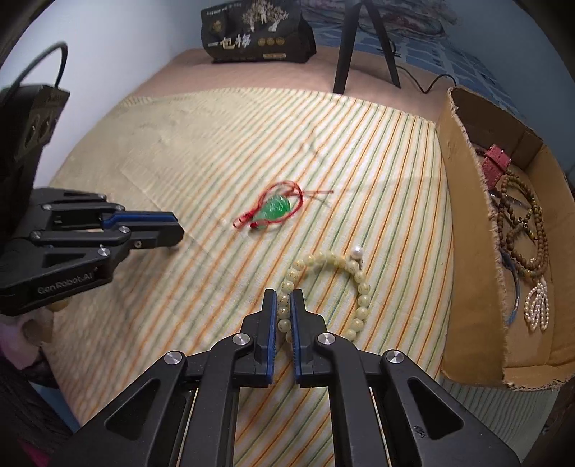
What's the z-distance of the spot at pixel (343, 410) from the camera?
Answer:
4.4 centimetres.
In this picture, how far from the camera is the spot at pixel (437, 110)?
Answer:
21.4 centimetres.
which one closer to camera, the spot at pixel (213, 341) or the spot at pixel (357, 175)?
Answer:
The spot at pixel (213, 341).
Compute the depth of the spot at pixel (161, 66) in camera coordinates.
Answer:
43.2 centimetres.
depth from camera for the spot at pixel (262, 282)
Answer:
14.0 centimetres.
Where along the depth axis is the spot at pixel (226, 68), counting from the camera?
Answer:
33.6 centimetres.
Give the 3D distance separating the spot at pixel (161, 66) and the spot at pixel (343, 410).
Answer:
77.8 centimetres.
